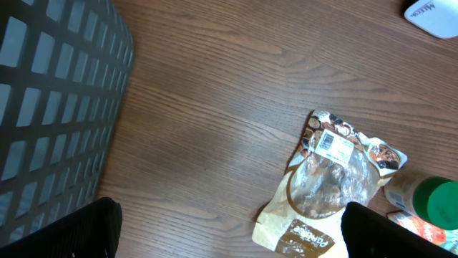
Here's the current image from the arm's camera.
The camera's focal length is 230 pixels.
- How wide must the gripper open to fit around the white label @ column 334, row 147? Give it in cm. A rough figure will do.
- 5 centimeters.
